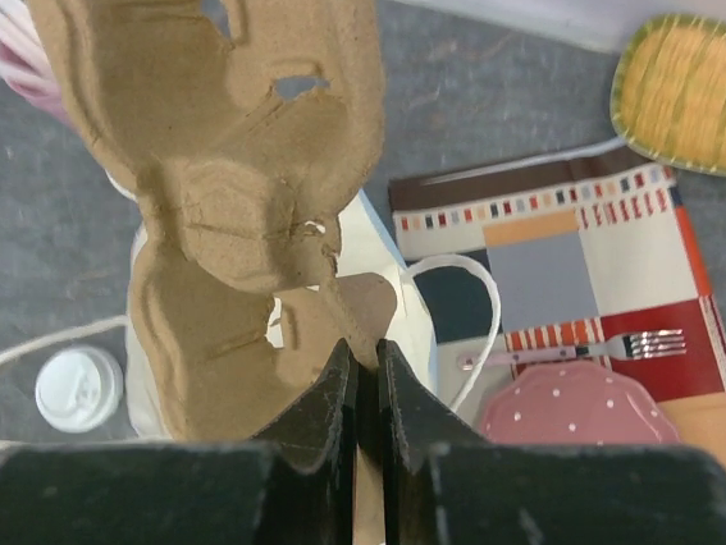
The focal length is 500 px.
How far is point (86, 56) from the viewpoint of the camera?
0.131 m

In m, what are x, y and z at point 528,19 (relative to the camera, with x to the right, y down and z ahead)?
(0.193, -0.294, 0.578)

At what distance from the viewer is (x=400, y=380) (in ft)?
0.351

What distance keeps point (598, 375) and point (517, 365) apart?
0.248 ft

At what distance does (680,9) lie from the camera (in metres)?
0.512

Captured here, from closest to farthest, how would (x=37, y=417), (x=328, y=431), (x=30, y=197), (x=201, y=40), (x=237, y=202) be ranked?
(x=328, y=431) < (x=237, y=202) < (x=201, y=40) < (x=37, y=417) < (x=30, y=197)

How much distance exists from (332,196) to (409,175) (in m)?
0.446

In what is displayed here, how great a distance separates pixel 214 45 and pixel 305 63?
0.032 meters

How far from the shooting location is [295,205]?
124 millimetres

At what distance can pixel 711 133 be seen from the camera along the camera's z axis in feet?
1.690

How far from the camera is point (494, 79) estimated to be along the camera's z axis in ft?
1.858

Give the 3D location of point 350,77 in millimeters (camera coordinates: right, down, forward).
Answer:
(-2, -39, 101)

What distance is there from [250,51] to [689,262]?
498 millimetres

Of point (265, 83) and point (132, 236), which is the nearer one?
point (265, 83)

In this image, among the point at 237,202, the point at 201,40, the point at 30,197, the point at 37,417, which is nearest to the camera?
the point at 237,202

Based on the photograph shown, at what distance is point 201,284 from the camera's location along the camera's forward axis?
0.549 feet

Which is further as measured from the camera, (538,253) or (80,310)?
(80,310)

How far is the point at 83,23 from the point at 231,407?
128mm

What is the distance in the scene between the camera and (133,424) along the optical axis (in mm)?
530

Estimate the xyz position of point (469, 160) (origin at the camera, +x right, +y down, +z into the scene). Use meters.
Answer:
(0.117, -0.123, 0.550)

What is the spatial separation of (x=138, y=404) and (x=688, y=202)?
0.618 m

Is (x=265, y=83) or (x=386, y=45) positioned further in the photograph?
(x=386, y=45)

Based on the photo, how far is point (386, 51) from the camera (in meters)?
0.588
